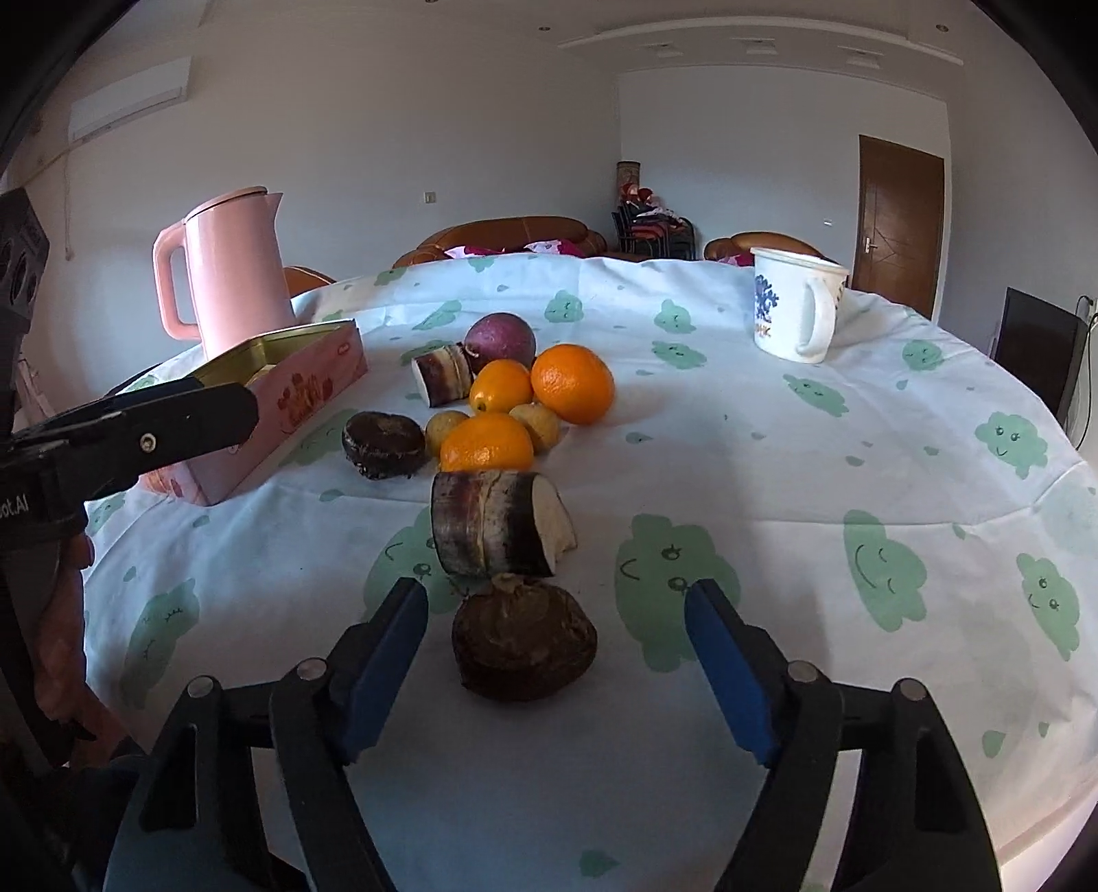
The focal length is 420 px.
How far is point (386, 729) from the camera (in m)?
0.098
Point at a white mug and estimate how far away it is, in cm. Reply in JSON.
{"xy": [798, 289], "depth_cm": 29.2}
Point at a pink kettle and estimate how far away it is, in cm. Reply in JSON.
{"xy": [226, 239], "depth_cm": 32.7}
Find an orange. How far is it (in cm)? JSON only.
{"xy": [574, 382], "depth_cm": 21.6}
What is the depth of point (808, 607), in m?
0.125
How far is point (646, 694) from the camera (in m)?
0.108
